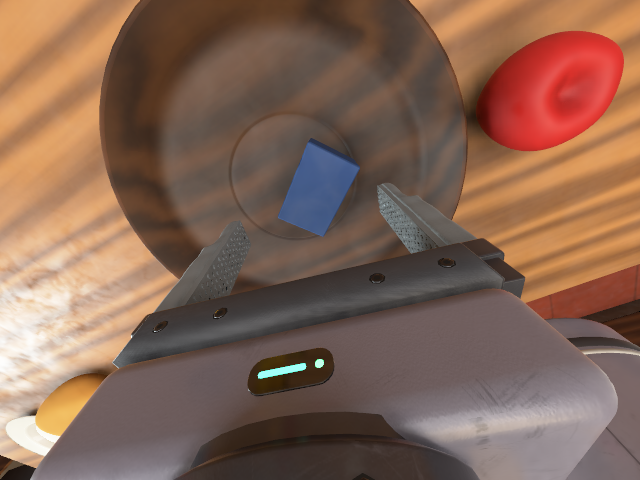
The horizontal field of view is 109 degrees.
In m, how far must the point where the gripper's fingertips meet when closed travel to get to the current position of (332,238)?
0.139

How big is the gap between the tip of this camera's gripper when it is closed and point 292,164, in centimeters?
12.2

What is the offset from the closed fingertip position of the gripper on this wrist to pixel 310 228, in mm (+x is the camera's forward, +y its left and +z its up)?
(77, 4, -6)

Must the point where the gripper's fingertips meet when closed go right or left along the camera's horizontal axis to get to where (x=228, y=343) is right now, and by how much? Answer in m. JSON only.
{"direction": "left", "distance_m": 0.018}

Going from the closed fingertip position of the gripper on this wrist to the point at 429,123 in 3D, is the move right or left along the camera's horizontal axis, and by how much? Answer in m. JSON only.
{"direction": "right", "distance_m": 0.117}

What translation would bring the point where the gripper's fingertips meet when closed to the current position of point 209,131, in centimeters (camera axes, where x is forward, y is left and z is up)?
(7.0, 11.6, 10.2)

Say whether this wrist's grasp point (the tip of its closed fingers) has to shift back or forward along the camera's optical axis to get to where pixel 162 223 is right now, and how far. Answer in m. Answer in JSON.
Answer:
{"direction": "forward", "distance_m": 0.091}

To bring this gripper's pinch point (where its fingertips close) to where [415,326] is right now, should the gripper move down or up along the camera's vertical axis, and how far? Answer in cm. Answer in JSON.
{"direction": "down", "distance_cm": 3.8}

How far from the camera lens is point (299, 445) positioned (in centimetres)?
3.1

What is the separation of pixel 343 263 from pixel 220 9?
0.948 ft

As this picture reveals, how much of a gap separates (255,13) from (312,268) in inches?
10.95

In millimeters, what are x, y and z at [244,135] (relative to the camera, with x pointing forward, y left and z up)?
(263, 87, 121)

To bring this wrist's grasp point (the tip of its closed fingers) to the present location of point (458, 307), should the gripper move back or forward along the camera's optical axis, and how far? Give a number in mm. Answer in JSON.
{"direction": "back", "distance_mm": 132}

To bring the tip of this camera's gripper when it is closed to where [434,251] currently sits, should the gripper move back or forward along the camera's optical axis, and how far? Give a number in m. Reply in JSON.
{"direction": "back", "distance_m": 0.112}

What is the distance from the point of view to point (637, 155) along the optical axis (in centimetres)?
27.8

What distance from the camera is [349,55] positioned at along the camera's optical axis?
0.216 m

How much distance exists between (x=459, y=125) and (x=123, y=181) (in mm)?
336

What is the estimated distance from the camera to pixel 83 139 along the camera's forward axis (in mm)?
273

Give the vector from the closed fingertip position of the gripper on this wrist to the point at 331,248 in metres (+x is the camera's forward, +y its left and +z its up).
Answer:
(0.140, -0.024, -0.031)

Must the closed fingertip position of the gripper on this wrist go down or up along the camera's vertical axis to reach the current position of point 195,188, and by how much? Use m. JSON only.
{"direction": "up", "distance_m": 0.045}
